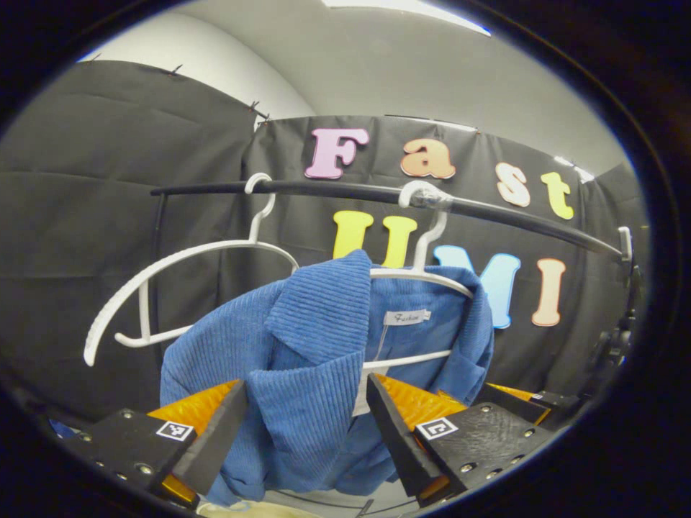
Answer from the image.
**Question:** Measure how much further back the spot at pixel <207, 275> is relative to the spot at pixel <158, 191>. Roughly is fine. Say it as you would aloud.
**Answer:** fifty-seven centimetres

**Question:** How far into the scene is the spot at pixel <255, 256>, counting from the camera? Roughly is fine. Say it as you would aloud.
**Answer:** ninety-three centimetres

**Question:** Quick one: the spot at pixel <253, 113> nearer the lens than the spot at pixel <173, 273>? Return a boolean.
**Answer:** false

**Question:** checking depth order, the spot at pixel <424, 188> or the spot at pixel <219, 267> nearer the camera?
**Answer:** the spot at pixel <424, 188>

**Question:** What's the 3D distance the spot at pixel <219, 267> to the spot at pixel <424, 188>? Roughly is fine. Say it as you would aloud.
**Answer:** one hundred centimetres

